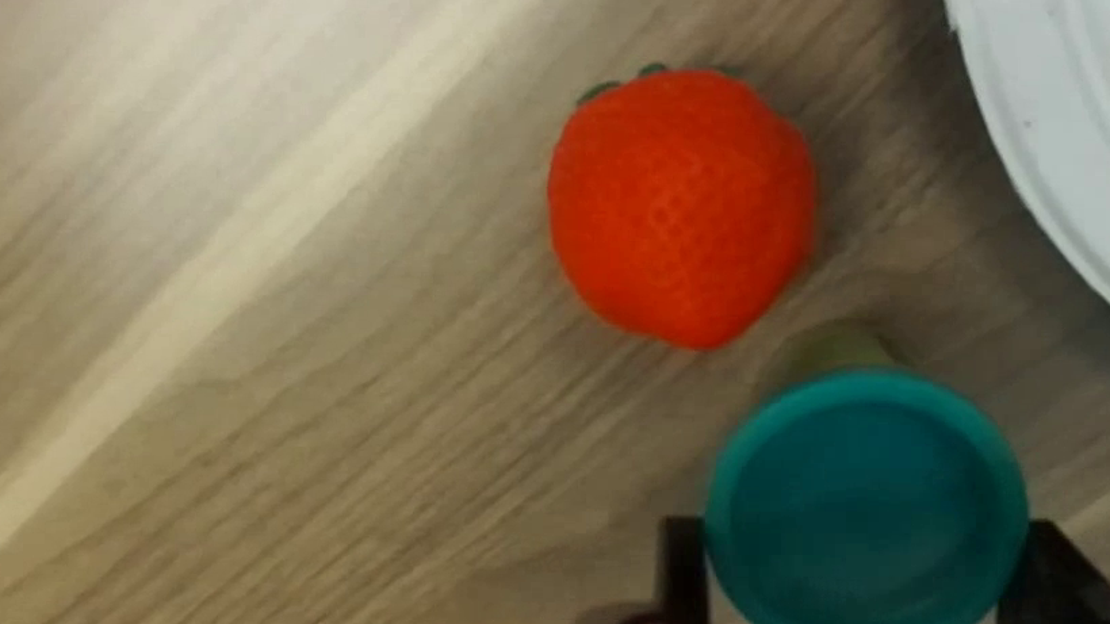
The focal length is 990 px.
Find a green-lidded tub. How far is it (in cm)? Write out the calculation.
Location: (868, 517)
Edges: (737, 428), (995, 603)
Size in pixels = sqrt((995 - 737)^2 + (603 - 428)^2) = 312 px
True size ≈ 5.2 cm
Depth = focal length * true size / size in pixels = 990 * 5.2 / 312 = 16.5 cm
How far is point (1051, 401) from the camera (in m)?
0.209
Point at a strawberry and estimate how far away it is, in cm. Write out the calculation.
Location: (681, 207)
Edges: (676, 346), (686, 68)
Size in pixels = sqrt((686 - 676)^2 + (346 - 68)^2) = 278 px
True size ≈ 4.4 cm
Depth = focal length * true size / size in pixels = 990 * 4.4 / 278 = 15.7 cm
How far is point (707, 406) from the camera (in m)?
0.209
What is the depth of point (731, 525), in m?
0.163
